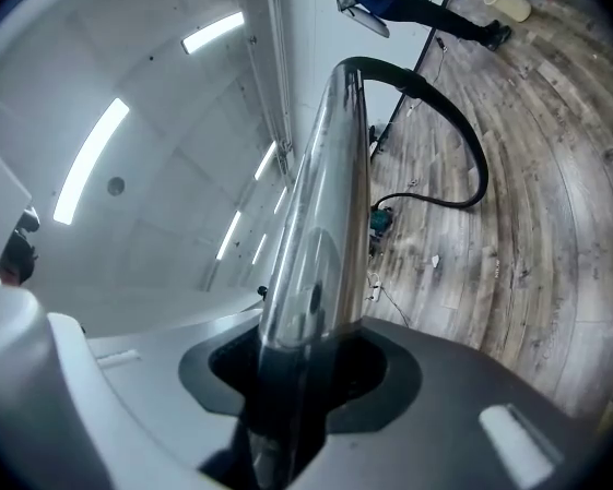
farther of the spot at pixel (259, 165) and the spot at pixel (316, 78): spot at pixel (259, 165)
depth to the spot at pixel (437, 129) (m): 1.33
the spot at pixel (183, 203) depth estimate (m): 2.68
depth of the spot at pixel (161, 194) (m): 2.18
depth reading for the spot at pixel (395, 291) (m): 1.56
